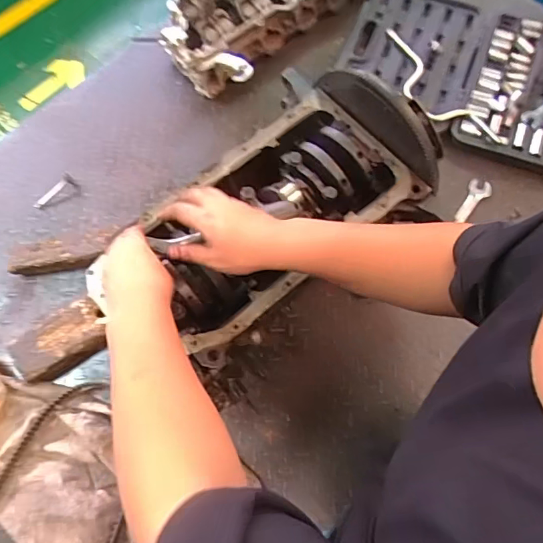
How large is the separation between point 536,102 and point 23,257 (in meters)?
1.099

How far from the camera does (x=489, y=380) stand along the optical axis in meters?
0.341

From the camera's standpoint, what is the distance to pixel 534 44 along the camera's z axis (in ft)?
3.394

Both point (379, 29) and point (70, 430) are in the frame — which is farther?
point (379, 29)

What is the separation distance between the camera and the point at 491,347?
1.267 ft

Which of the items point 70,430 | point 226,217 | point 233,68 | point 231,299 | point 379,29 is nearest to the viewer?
point 226,217

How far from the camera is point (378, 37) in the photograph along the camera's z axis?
1077 mm

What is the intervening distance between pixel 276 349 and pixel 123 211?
0.438 m

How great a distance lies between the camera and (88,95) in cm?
110.7

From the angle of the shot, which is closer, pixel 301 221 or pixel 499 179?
pixel 301 221

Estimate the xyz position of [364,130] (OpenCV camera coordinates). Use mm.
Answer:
(145, -218, 739)

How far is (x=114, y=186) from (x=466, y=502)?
3.102 ft

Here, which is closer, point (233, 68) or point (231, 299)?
point (231, 299)

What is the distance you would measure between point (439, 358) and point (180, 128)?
73.6 centimetres

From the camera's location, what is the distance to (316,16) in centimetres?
111.4

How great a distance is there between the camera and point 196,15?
1.029m

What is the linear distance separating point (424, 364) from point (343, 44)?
0.738 meters

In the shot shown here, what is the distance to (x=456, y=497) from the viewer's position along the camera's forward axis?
0.865ft

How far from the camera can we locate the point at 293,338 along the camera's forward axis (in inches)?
35.77

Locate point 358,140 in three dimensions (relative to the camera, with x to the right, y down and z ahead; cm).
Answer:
(13.3, -20.0, 73.0)

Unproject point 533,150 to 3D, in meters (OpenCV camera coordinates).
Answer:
(0.532, -0.246, 0.967)

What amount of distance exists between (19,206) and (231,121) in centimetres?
49.4

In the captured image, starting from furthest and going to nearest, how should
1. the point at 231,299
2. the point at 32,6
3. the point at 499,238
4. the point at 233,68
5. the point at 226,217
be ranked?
the point at 32,6
the point at 233,68
the point at 231,299
the point at 226,217
the point at 499,238
